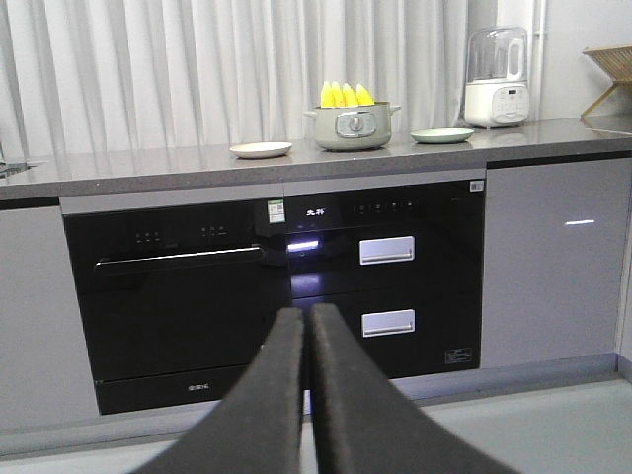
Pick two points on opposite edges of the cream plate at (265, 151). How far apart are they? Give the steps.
Actual span ≈ 17.8 cm
Endpoints: (230, 151), (289, 151)
Span in the image = 289 − 230 = 59 px
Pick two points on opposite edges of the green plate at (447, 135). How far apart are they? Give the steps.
Actual span ≈ 17.7 cm
Endpoints: (411, 135), (470, 135)
Span in the image = 470 − 411 = 59 px
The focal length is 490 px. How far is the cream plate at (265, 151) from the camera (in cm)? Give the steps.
Depth = focal length × actual span ÷ span in the image = 490 × 17.8 ÷ 59 = 147.8 cm
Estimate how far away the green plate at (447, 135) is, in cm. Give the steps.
Depth = focal length × actual span ÷ span in the image = 490 × 17.7 ÷ 59 = 147.0 cm
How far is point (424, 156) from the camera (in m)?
1.370
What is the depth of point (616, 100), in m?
2.051
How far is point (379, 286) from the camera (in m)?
1.480
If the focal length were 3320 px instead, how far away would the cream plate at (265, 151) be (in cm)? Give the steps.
Depth = focal length × actual span ÷ span in the image = 3320 × 17.8 ÷ 59 = 1001.6 cm
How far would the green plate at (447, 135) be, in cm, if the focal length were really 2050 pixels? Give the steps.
Depth = focal length × actual span ÷ span in the image = 2050 × 17.7 ÷ 59 = 615.0 cm
